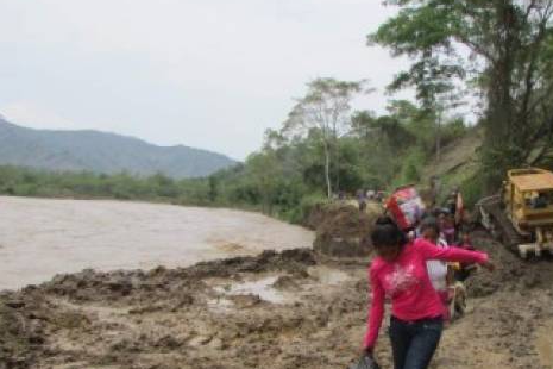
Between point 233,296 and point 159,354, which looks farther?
point 233,296

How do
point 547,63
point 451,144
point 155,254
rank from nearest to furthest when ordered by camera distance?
point 547,63 < point 155,254 < point 451,144

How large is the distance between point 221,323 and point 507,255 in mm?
6951

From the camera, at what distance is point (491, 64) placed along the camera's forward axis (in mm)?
18245

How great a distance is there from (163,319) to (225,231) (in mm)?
27450

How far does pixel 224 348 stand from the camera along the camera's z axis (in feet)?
26.6

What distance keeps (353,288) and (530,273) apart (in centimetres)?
391

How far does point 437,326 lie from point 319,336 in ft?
14.8

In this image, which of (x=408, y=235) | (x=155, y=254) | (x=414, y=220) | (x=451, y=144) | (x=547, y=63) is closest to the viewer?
(x=408, y=235)

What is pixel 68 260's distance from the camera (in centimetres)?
2197

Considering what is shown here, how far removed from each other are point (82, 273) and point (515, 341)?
1086cm

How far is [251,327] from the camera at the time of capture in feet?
30.5

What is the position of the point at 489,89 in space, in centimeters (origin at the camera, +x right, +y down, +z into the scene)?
(691, -308, 1858)

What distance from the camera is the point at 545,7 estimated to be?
17550mm

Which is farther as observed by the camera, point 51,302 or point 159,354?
point 51,302

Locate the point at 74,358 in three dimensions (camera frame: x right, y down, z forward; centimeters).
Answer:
(-244, 214, 756)

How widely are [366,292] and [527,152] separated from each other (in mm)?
9400

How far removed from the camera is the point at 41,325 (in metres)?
9.34

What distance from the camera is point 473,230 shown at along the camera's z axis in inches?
615

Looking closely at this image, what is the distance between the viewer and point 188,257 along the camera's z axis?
76.2ft

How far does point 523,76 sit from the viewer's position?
1840 cm

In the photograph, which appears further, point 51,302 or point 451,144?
point 451,144

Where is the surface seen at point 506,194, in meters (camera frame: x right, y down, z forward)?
(5.66, 0.24, 13.96)
